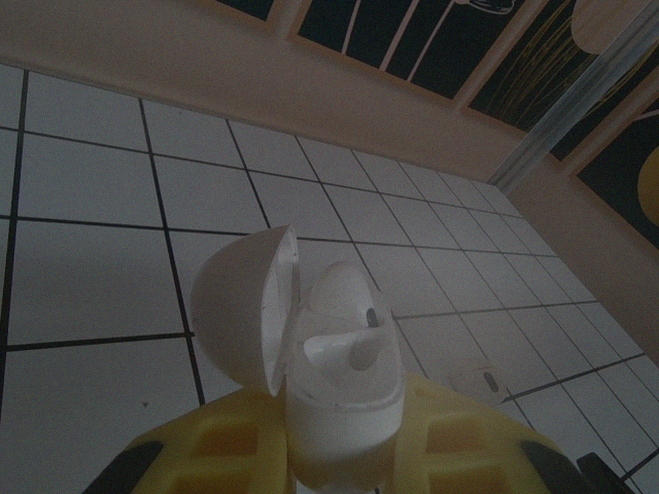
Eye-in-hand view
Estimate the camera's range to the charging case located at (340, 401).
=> 6.1 centimetres
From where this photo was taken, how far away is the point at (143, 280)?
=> 28.9 centimetres
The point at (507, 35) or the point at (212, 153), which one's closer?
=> the point at (212, 153)
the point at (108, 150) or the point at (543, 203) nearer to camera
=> the point at (108, 150)
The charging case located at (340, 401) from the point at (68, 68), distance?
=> 51.0 centimetres
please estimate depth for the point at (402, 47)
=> 57.1 centimetres
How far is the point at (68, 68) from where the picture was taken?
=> 43.0 centimetres
